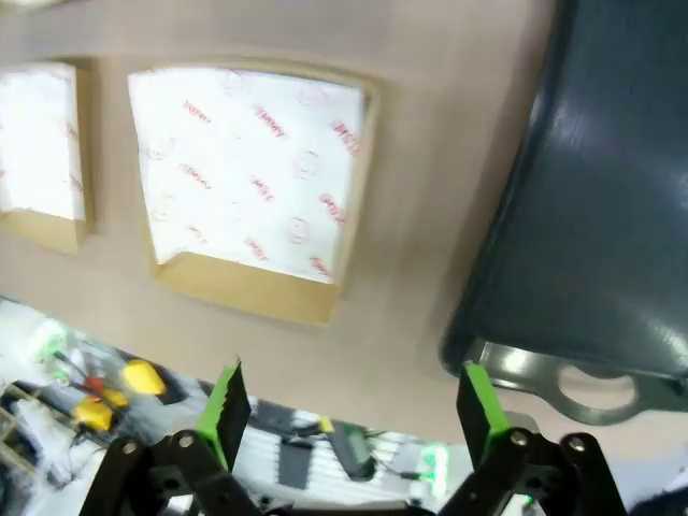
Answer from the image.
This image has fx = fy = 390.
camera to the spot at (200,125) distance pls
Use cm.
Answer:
Approx. 20.8 centimetres
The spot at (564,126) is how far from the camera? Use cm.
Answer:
Approx. 17.6 centimetres
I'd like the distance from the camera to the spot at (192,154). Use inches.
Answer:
Approx. 8.7 inches
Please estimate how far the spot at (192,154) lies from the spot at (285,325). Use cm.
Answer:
Approx. 13.8 centimetres
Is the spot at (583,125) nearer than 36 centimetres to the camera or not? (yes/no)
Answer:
Yes
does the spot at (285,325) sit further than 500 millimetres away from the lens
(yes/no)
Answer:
No
